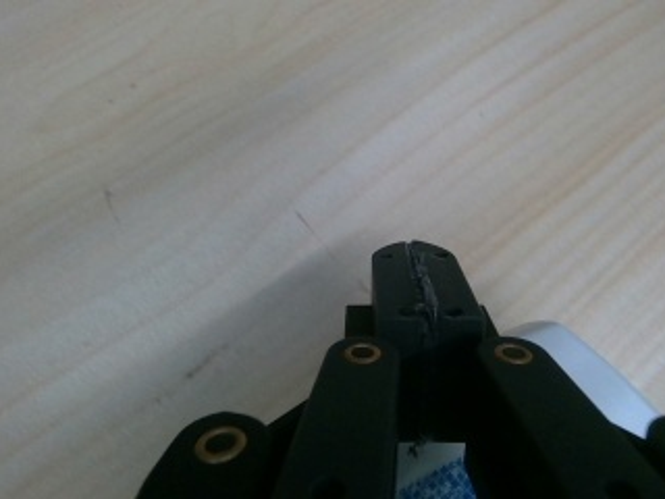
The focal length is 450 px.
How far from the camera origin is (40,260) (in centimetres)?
12.1

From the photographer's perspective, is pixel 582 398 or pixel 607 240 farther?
pixel 607 240

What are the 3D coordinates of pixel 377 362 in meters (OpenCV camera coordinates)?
(0.007, 0.017, 0.069)

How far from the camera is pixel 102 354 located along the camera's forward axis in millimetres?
116

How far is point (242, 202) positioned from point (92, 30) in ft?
0.235

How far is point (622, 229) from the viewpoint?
0.430ft

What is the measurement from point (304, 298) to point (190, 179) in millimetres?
46

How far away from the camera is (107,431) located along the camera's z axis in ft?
0.365

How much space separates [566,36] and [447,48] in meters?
0.044

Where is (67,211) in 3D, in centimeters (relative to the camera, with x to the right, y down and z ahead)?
(-7.0, -1.0, 12.5)

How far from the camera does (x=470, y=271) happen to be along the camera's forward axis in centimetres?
12.6

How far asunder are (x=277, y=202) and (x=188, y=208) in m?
0.024

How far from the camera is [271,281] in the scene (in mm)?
122

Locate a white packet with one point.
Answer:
[578,369]

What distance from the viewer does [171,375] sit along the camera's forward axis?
0.115 metres

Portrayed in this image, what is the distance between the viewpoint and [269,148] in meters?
0.132

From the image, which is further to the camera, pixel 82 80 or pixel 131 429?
pixel 82 80
